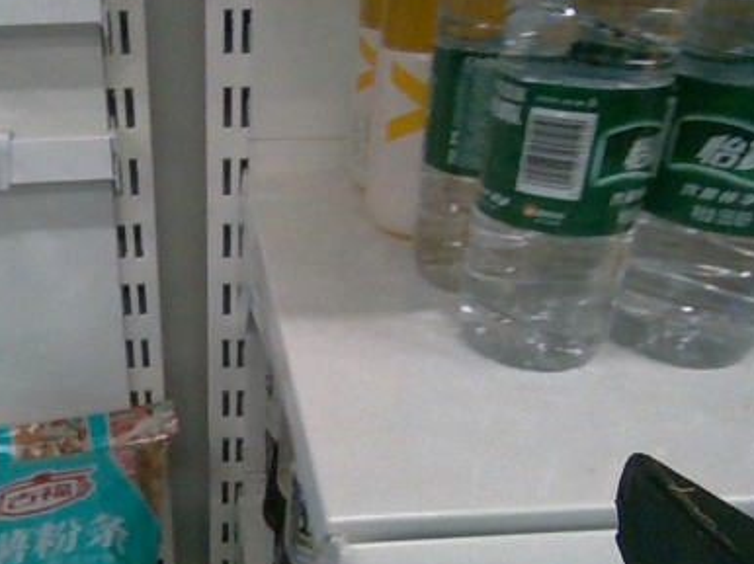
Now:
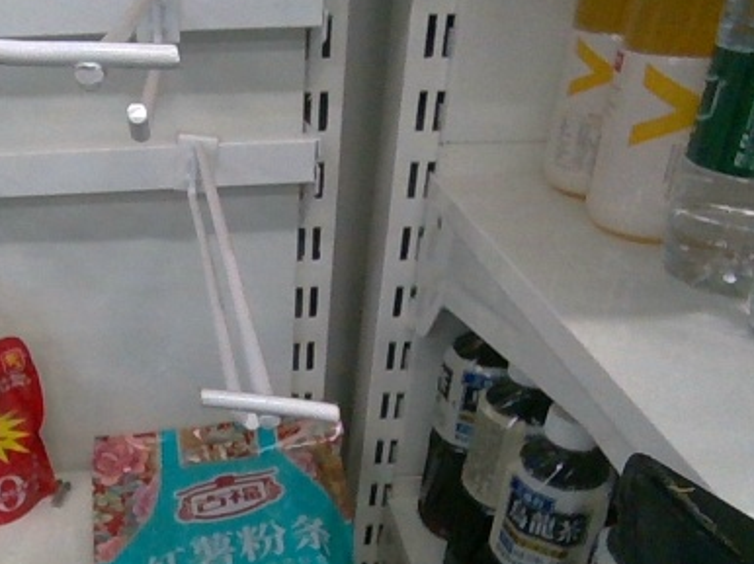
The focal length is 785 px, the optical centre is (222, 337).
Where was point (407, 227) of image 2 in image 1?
[226, 224]
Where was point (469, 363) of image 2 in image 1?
hidden
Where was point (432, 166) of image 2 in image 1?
[245, 163]
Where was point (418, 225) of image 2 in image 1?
[238, 222]
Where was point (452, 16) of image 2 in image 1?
[248, 12]
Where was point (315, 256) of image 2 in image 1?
[138, 253]
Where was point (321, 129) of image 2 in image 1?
[129, 126]
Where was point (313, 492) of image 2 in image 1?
[125, 490]
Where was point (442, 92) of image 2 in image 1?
[246, 88]
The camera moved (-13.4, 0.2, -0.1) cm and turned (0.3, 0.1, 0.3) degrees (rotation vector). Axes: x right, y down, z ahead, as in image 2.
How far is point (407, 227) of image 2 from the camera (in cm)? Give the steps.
Match in image 1: (226, 224)
Lens distortion: small
With the camera's turn undone = (226, 224) rotated by (-0.3, -0.1, -0.3) degrees = (224, 228)
Parallax in x = 224 - 407 = -183 px
Pixels from centre = 224 - 222 = 2 px
Depth = (focal length * move right - pixels from centre * move ahead) / parallax = (785 * (-13.4) - 2 * (-0.1)) / (-183) = (-10519 - (-0.2)) / (-183) = -10518.8 / (-183) = 57.5 cm
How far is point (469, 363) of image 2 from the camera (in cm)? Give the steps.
Match in image 1: hidden, so can't triangulate
Estimated depth ~ 57.4 cm
